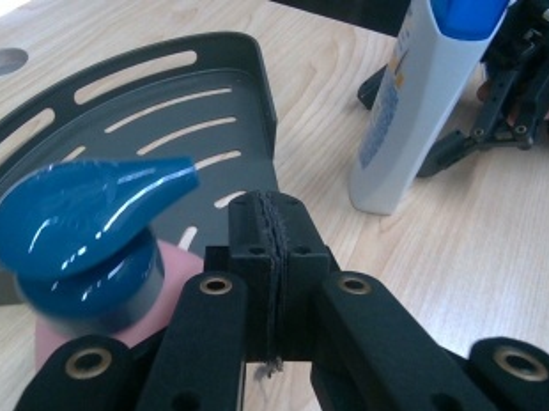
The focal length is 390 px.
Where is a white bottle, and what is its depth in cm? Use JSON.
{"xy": [448, 27], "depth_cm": 16.1}
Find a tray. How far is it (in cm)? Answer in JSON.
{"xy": [192, 110], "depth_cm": 33.1}
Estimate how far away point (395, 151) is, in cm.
21.3
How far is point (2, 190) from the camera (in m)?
0.278
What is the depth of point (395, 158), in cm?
21.5
